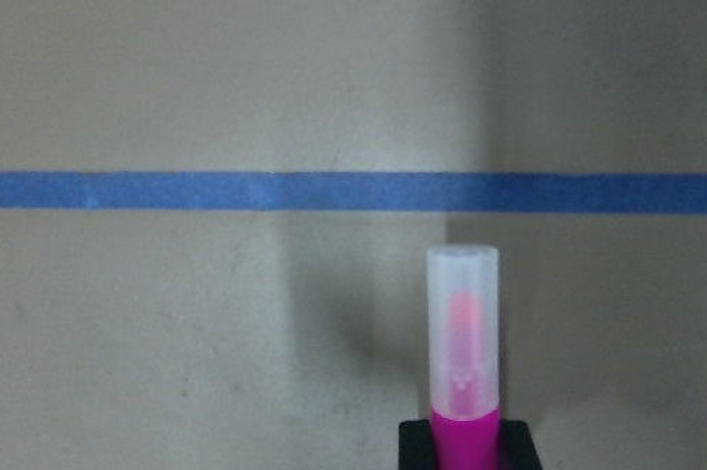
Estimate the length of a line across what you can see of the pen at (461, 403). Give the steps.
Physical span ≈ 1.5 cm
Edge pixels: (431, 403), (497, 403)
Span in the image = 497 - 431 = 66 px
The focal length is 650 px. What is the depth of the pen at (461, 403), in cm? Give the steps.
Distance from the camera = focal length · physical span / span in the image = 650 · 1.5 / 66 = 14.8 cm
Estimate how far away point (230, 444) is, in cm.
18.2
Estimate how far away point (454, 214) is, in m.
0.167
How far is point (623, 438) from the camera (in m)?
0.173
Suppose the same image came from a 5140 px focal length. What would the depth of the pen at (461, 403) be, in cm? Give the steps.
Distance from the camera = focal length · physical span / span in the image = 5140 · 1.5 / 66 = 116.8 cm
